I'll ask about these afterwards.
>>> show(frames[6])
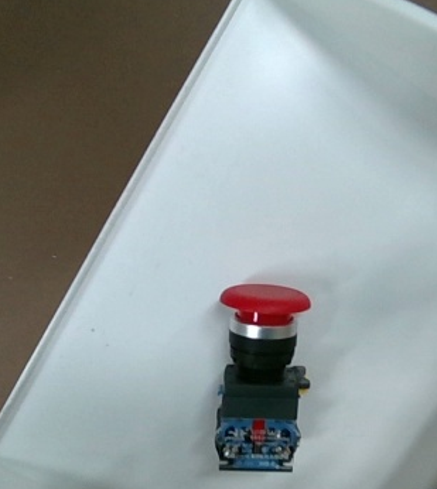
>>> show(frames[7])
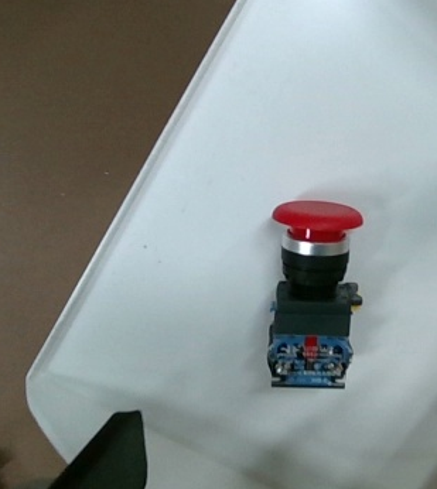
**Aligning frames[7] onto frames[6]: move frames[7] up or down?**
down

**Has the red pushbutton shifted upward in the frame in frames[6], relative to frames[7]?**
no

